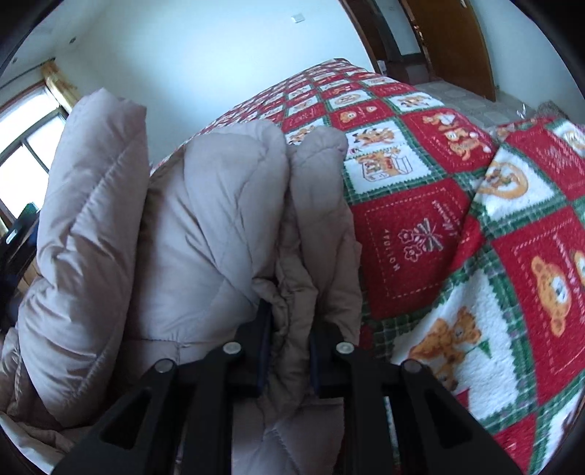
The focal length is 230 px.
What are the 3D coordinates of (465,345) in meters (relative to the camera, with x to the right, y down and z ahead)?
(0.085, 0.046, 0.074)

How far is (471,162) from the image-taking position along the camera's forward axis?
0.457 ft

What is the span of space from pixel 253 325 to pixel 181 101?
2436 mm

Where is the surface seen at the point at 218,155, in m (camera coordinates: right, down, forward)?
(-0.043, -0.059, 0.129)

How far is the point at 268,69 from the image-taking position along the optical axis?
1.561 metres

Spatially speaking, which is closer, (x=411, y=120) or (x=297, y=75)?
(x=411, y=120)

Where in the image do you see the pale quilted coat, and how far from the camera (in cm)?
(205, 234), 12.5 cm

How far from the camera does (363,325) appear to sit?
125 millimetres

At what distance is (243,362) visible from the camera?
70 millimetres

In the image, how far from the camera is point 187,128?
1.945 m

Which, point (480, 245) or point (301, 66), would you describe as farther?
point (301, 66)

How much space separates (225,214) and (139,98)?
2573 mm

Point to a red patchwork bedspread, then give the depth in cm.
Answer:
[456,227], 11.8 cm

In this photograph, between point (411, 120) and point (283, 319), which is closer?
point (283, 319)

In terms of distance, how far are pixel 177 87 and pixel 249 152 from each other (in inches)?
92.26

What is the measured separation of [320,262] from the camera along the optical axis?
0.336 feet

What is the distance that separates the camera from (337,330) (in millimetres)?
88

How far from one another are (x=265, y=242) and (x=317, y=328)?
44 millimetres

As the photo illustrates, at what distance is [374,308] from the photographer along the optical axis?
0.417 feet
